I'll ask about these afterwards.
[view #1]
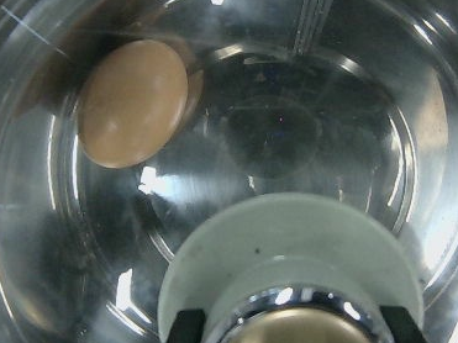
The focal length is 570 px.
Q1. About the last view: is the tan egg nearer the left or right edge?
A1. Left

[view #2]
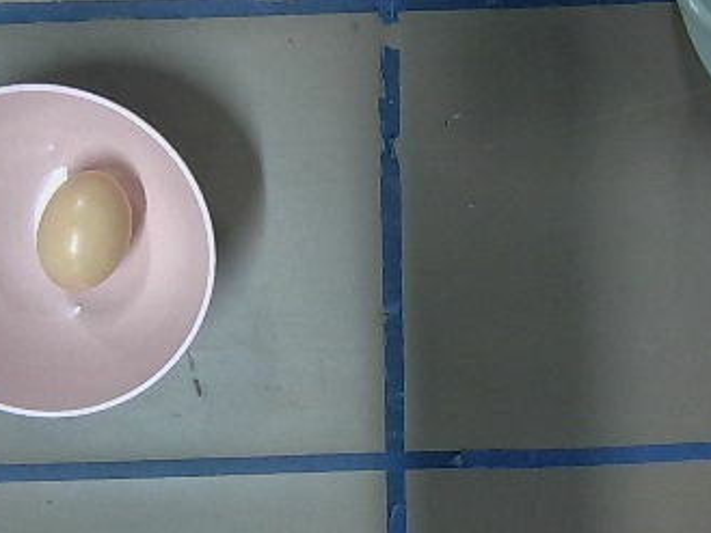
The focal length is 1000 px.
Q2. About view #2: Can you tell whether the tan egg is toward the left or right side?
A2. Left

